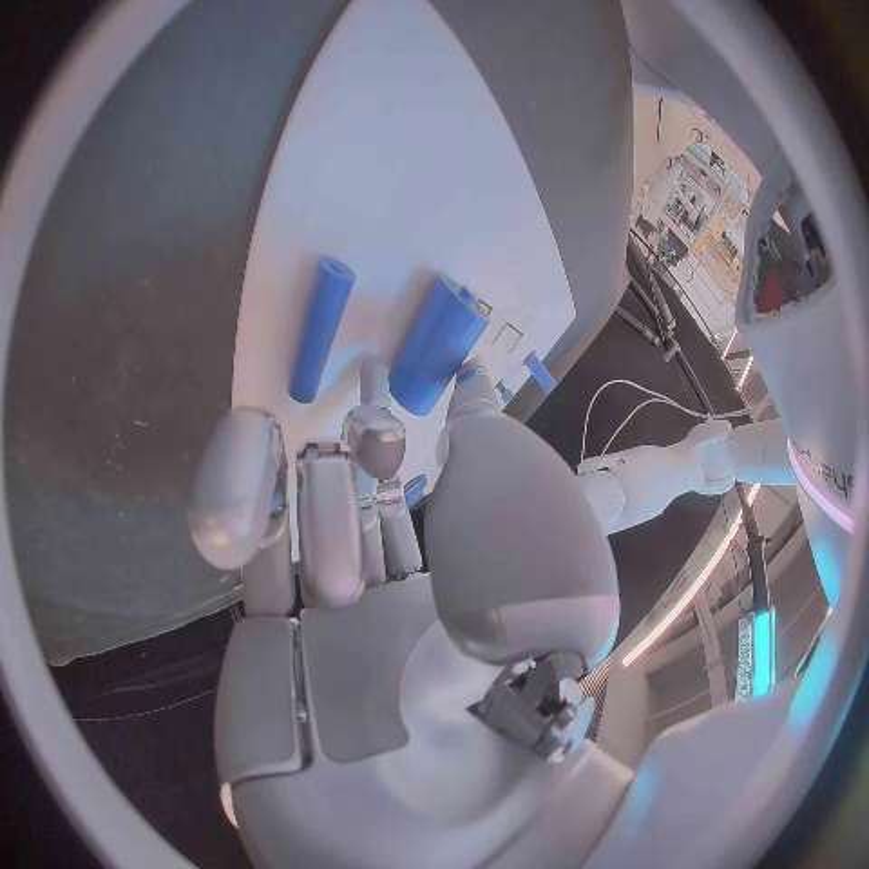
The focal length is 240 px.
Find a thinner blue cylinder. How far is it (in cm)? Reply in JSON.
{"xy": [334, 281], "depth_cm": 7.3}
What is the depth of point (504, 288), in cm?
16.3
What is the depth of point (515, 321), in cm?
20.8
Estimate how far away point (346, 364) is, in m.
0.12
